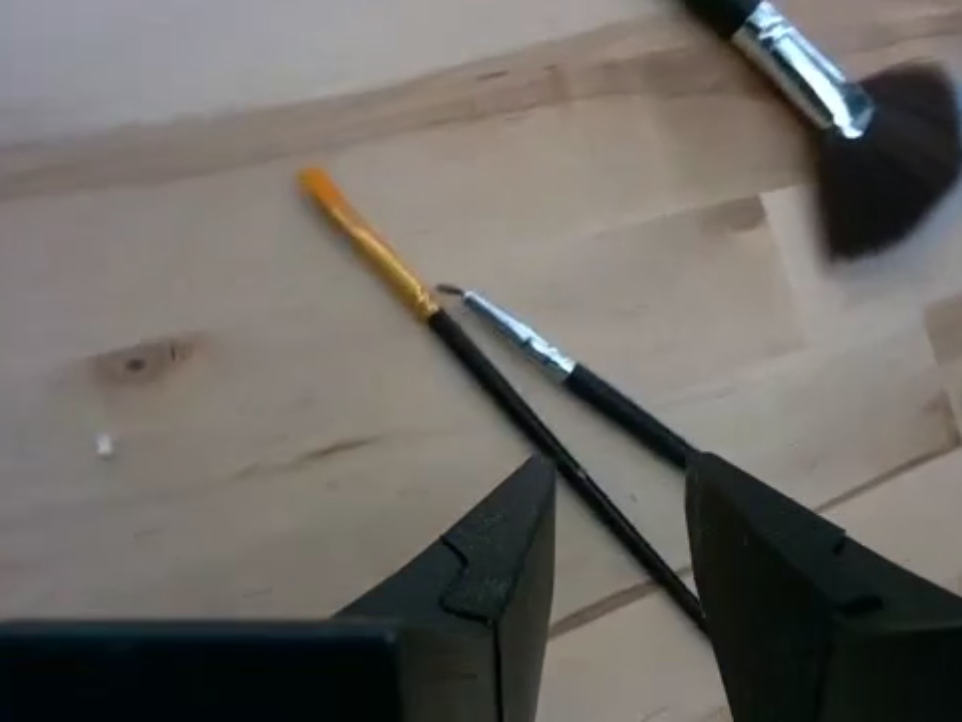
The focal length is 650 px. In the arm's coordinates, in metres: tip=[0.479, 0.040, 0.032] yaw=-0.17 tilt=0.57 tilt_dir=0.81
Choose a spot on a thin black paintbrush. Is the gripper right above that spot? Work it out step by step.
Thin black paintbrush: at (572, 374)
Going straight down, the gripper lands at: (545, 469)
Error right in the picture ≈ 0.005 m
Error up in the picture ≈ 0.022 m
Picture right, in the arm's axes = (cos(yaw), sin(yaw)) = (cos(-0.17), sin(-0.17)) = (0.986, -0.169)
Picture up, in the arm's axes = (-sin(yaw), cos(yaw)) = (0.169, 0.986)
Move = error right · picture right + error up · picture up = 0.005 · (0.986, -0.169) + 0.022 · (0.169, 0.986) = (0.009, 0.021) m
Target = tip + move = (0.479, 0.040) + (0.009, 0.021) = (0.488, 0.061) m
Length of the move = √(0.009² + 0.021²) = 0.023 m
Lined up (within 0.02 m)? 0.023 ≥ 0.02, so no
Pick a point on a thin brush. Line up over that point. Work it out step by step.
Thin brush: at (313, 179)
Going straight down, the gripper lands at: (545, 469)
Error right in the picture ≈ -0.053 m
Error up in the picture ≈ 0.062 m
Picture right, in the arm's axes = (cos(yaw), sin(yaw)) = (cos(-0.17), sin(-0.17)) = (0.986, -0.169)
Picture up, in the arm's axes = (-sin(yaw), cos(yaw)) = (0.169, 0.986)
Move = error right · picture right + error up · picture up = -0.053 · (0.986, -0.169) + 0.062 · (0.169, 0.986) = (-0.042, 0.070) m
Target = tip + move = (0.479, 0.040) + (-0.042, 0.070) = (0.437, 0.110) m
Length of the move = √((-0.042)² + 0.070²) = 0.082 m
Already lined up (within 0.02 m)? 0.082 ≥ 0.02, so no
